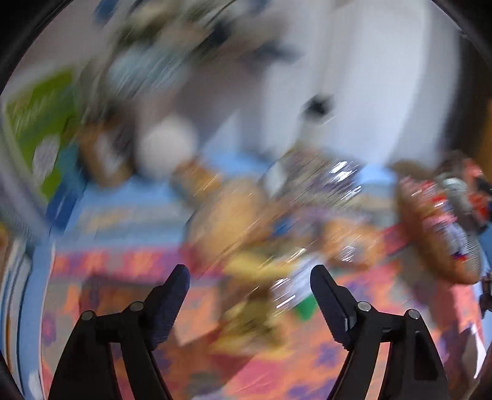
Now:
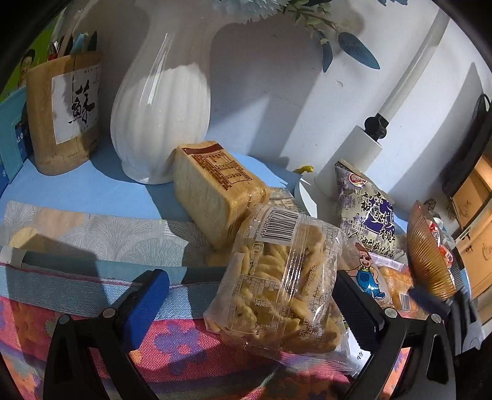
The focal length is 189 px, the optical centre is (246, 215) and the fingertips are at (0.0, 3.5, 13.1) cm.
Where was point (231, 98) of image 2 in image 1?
[208, 122]
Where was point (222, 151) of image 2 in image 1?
[197, 164]
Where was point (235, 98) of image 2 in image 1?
[211, 121]
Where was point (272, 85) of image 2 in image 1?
[234, 103]
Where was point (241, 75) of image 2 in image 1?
[208, 106]
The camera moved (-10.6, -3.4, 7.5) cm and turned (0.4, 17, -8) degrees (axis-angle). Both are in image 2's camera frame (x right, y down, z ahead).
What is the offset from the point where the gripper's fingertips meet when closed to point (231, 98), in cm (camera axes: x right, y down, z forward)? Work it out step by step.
Same point in image 1: (208, 122)
Lens distortion: large, but it has little effect on this depth
Corrected for the turn = (208, 122) rotated by (-0.4, -17, 8) degrees = (160, 105)
Parallax in x = 160 − 231 = -71 px
Pixels from centre = 160 − 246 = -86 px
Depth = (focal length × move right − pixels from centre × move ahead) ÷ parallax = (189 × (-10.6) − (-86) × 7.5) ÷ (-71) = (-2003.4 − (-645)) ÷ (-71) = -1358.4 ÷ (-71) = 19.1 cm
Right of the camera ≈ -1.8 cm
Down from the camera ≈ -13.8 cm
From the fingertips = (right, down, depth) − fingertips = (-1.8, -13.8, 19.1) − (0.0, 3.5, 13.1) = (-1.8, -17.3, 6.0) cm
If I closed now, would that point be between the fingertips? no
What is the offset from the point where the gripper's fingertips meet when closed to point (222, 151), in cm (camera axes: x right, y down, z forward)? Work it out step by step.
Same point in image 1: (197, 164)
Lens distortion: small
Corrected for the turn = (197, 164) rotated by (-0.4, -17, 8) degrees = (139, 148)
Parallax in x = 139 − 222 = -83 px
Pixels from centre = 139 − 246 = -107 px
Depth = (focal length × move right − pixels from centre × move ahead) ÷ parallax = (189 × (-10.6) − (-107) × 7.5) ÷ (-83) = (-2003.4 − (-802.5)) ÷ (-83) = -1200.9 ÷ (-83) = 14.5 cm
Right of the camera ≈ -2.0 cm
Down from the camera ≈ -5.2 cm
From the fingertips = (right, down, depth) − fingertips = (-2.0, -5.2, 14.5) − (0.0, 3.5, 13.1) = (-2.0, -8.7, 1.4) cm
If I closed now, would that point be between the fingertips? no
